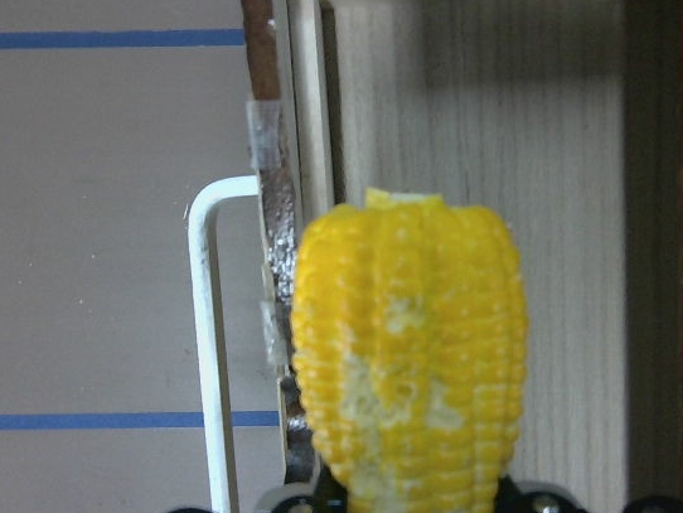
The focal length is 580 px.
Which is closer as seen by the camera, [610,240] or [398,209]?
[398,209]

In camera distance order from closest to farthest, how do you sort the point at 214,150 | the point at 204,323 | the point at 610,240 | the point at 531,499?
the point at 531,499, the point at 204,323, the point at 610,240, the point at 214,150

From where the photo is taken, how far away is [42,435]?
1.272ft

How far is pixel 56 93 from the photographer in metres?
0.37

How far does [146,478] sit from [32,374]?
0.10 m

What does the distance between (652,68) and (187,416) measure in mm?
328

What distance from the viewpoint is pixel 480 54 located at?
24.0 cm

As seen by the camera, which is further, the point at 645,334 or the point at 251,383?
the point at 251,383

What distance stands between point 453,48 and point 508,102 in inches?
1.27

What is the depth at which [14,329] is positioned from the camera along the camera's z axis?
38.1 cm

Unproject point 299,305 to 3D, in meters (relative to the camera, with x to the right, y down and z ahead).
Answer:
(-0.009, 0.010, 0.122)

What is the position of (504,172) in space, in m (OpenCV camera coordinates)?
(0.069, -0.036, 0.246)

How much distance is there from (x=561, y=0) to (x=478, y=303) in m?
0.18

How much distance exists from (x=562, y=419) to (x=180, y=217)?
0.821 ft

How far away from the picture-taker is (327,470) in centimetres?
12.6

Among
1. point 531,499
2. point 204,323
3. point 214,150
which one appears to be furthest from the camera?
point 214,150

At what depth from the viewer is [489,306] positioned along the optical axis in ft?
0.38

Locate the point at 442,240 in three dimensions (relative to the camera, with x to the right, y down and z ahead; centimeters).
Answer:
(2.0, -0.3, 11.7)

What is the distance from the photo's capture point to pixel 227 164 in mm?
370

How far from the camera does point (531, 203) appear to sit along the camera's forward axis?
0.25 metres

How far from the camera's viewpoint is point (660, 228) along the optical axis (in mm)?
246

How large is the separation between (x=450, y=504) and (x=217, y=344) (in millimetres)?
137

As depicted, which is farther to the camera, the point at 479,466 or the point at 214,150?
the point at 214,150
